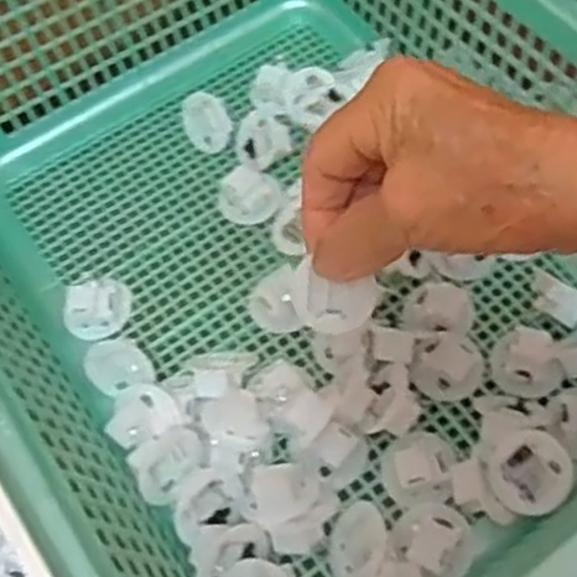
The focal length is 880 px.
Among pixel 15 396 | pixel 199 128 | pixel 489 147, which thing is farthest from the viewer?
pixel 199 128

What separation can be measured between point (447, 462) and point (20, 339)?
0.19 m

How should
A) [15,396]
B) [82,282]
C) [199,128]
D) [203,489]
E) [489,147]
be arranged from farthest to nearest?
[199,128] → [82,282] → [203,489] → [15,396] → [489,147]

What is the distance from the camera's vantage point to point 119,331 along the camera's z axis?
43.4 cm

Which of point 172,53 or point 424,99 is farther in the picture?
point 172,53

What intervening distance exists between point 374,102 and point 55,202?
24.7 centimetres

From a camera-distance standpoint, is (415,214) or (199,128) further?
(199,128)

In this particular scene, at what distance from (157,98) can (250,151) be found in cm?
8.2

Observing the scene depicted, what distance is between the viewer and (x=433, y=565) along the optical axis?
0.35m

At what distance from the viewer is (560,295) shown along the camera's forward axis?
390mm

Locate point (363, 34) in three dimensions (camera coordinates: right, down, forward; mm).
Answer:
(43, -147, 501)

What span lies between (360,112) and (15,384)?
0.16 meters

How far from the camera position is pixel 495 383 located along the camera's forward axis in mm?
395

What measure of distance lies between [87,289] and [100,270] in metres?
0.02

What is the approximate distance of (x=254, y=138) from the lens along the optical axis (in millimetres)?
468

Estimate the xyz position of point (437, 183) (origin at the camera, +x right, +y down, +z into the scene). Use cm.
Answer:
(4.6, -3.2, 26.8)

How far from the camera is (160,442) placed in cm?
38.2

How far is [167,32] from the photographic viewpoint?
0.51 m

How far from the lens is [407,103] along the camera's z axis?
0.913 ft

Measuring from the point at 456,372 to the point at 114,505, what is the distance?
15.6cm

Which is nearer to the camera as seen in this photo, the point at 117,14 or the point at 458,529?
the point at 458,529

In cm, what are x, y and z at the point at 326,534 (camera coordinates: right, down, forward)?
(1.6, 10.1, 36.8)

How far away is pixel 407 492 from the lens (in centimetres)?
37.2
